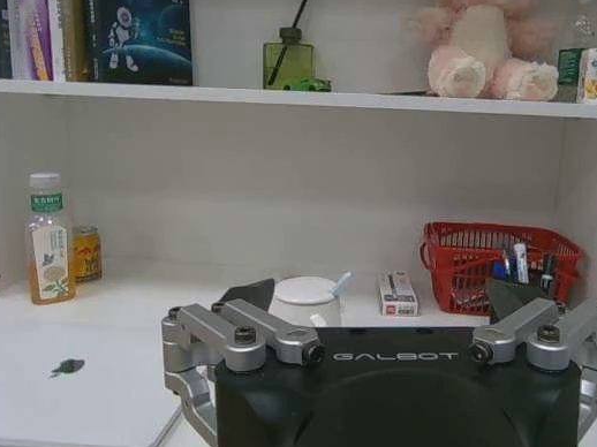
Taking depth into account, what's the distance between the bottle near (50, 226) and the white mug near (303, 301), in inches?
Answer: 17.4
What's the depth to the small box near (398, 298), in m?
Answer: 0.735
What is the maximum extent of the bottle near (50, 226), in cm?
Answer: 20.4
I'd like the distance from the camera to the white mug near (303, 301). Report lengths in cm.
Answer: 54.1
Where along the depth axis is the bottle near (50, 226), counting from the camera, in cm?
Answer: 69.2
